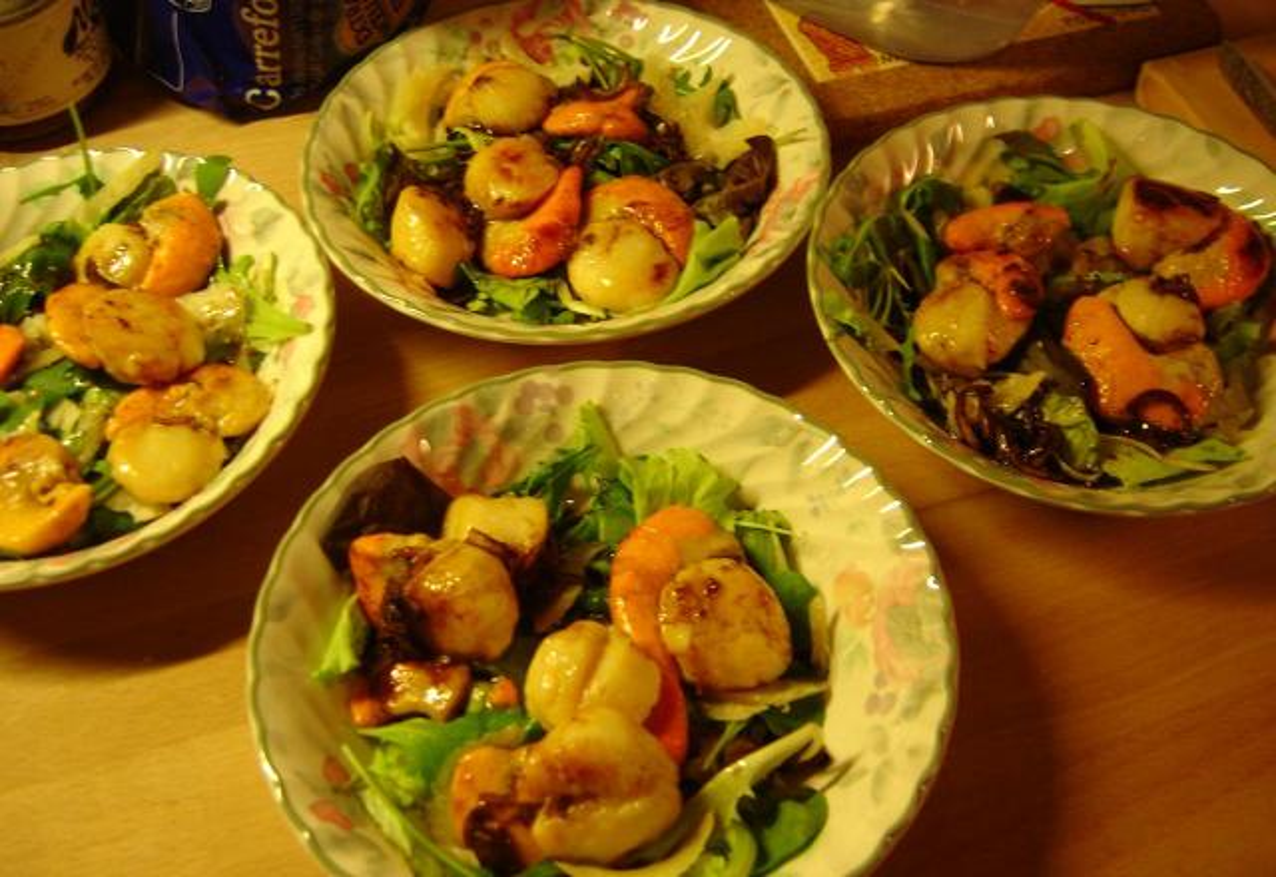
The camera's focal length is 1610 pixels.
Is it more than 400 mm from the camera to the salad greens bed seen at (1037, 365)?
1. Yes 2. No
1. Yes
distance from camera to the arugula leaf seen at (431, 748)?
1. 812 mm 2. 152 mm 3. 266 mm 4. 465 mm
4. 465 mm
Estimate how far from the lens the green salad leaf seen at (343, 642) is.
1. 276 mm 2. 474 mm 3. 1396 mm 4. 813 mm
2. 474 mm
